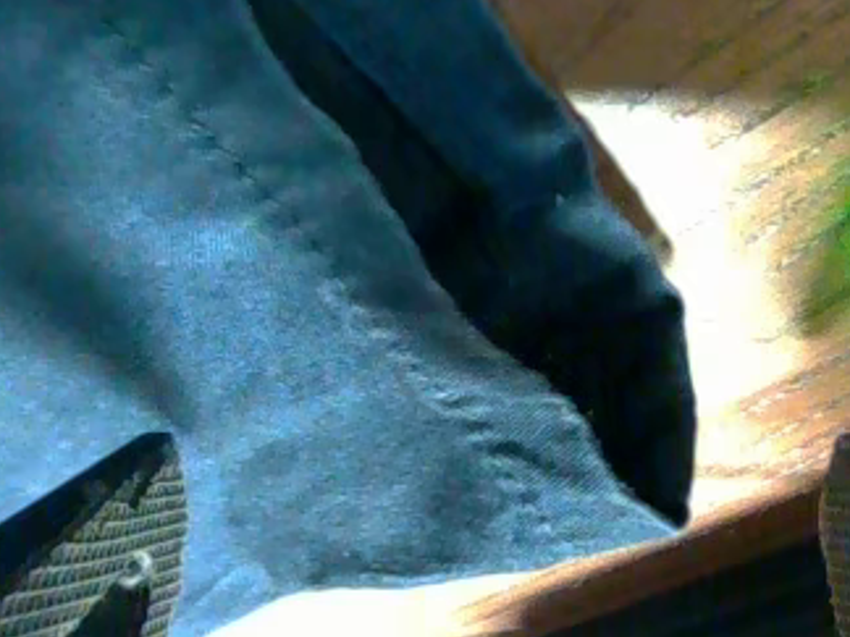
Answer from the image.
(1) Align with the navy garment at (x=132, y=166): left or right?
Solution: Easy: left.
